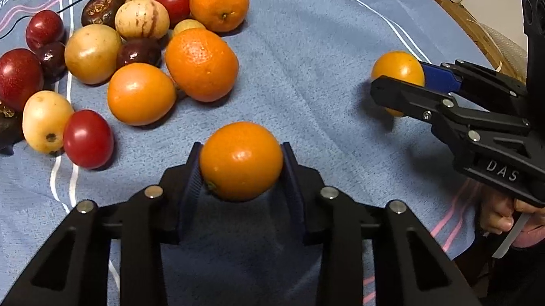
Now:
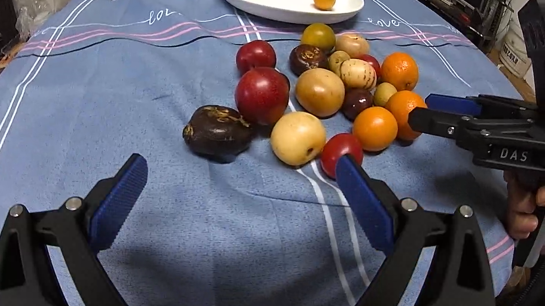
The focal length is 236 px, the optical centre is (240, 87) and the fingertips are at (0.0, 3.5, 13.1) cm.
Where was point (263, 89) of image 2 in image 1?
[7, 76]
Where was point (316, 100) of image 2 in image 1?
[75, 68]
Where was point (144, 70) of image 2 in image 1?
out of view
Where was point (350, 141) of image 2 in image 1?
[89, 119]
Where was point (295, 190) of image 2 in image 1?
[38, 184]
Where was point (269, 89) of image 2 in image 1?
[11, 74]
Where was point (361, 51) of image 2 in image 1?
out of view
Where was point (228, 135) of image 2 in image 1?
out of view
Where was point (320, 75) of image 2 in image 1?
[81, 34]
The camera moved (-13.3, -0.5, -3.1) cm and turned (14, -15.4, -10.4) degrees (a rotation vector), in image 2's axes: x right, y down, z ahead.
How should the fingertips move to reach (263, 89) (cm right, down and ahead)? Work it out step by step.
In image 1: (7, 76)
Lens distortion: too large to triangulate
Depth by eye ≈ 16.0 cm
Right of the camera = (x - centre x) · depth / focal length = (263 - 240) · 16.0 / 236 = 1.6 cm
Down from the camera = (y - centre y) · depth / focal length = (89 - 87) · 16.0 / 236 = 0.1 cm
Offset = (right, down, depth) - fingertips = (1.6, 0.1, 16.0) - (0.0, 3.5, 13.1) = (1.6, -3.4, 2.9) cm
Between the fingers? no
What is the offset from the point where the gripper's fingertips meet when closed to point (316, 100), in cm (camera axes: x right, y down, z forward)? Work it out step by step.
In image 1: (75, 68)
Lens distortion: too large to triangulate
Depth by eye ≈ 18.6 cm
Right of the camera ≈ 6.3 cm
Down from the camera ≈ 1.0 cm
Offset = (right, down, depth) - fingertips = (6.3, 1.0, 18.6) - (0.0, 3.5, 13.1) = (6.3, -2.5, 5.5) cm
Between the fingers? no
